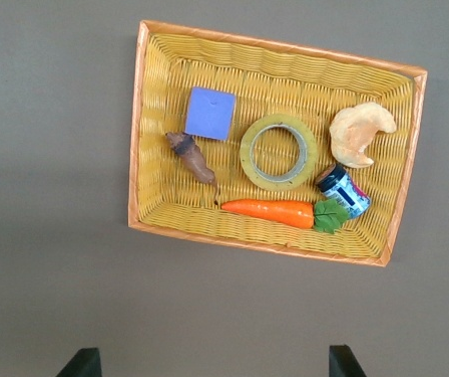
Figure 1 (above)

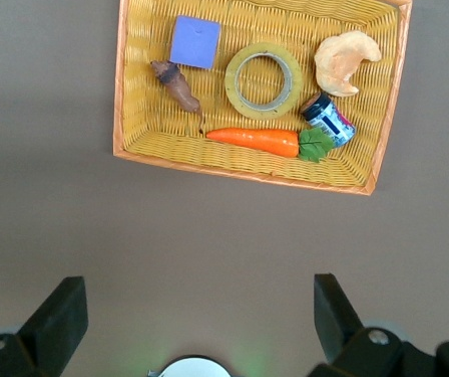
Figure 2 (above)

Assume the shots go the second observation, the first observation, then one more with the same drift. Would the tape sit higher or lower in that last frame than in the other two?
lower
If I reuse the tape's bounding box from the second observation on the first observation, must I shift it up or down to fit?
down
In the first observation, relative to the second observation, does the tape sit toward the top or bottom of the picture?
bottom
